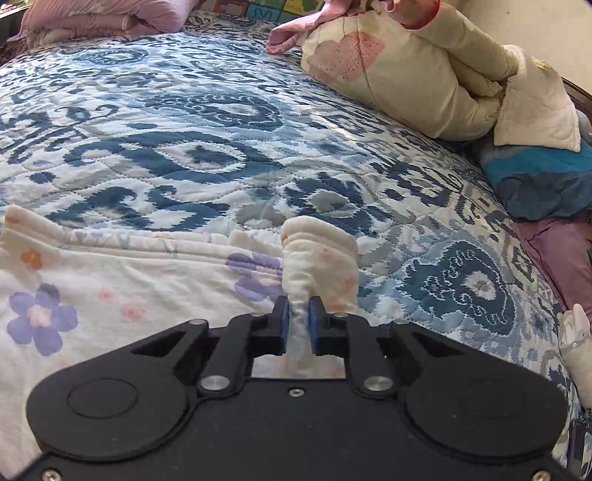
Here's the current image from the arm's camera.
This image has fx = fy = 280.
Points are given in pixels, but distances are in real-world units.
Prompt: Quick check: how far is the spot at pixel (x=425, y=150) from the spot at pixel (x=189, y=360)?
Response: distance from the spot at pixel (x=425, y=150) to the spot at pixel (x=189, y=360) is roughly 0.610 meters

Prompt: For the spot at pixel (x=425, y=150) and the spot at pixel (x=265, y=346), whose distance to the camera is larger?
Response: For the spot at pixel (x=425, y=150) versus the spot at pixel (x=265, y=346), the deeper object is the spot at pixel (x=425, y=150).

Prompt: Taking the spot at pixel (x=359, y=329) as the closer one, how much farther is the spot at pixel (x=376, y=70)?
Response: Relative to the camera, the spot at pixel (x=376, y=70) is deeper than the spot at pixel (x=359, y=329) by 0.440 meters.

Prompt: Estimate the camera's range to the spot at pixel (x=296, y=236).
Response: The depth of the spot at pixel (x=296, y=236) is 0.177 meters.

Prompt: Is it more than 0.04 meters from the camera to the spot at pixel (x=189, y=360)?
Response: Yep

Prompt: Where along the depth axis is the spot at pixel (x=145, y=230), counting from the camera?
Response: The depth of the spot at pixel (x=145, y=230) is 0.179 meters.

